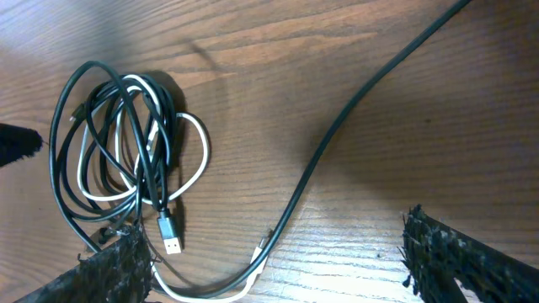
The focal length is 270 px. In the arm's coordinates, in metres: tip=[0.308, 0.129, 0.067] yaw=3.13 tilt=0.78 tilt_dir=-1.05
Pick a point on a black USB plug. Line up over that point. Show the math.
Black USB plug: at (165, 220)
Spot straight below the gripper: (325, 235)
Offset right in the picture ≈ -0.119 m
Offset up in the picture ≈ 0.008 m
Picture right, in the arm's axes = (cos(yaw), sin(yaw)) = (cos(3.13), sin(3.13)) = (-1.000, 0.012)
Picture up, in the arm's axes = (-sin(yaw), cos(yaw)) = (-0.012, -1.000)
Move = offset right × picture right + offset up × picture up = -0.119 × (-1.000, 0.012) + 0.008 × (-0.012, -1.000) = (0.119, -0.009) m
Goal = tip + move = (0.308, 0.129) + (0.119, -0.009) = (0.427, 0.120) m
Distance to move = √(0.119² + (-0.009)²) = 0.119 m
Lined up to begin with (within 0.02 m)? 0.119 ≥ 0.02, so no
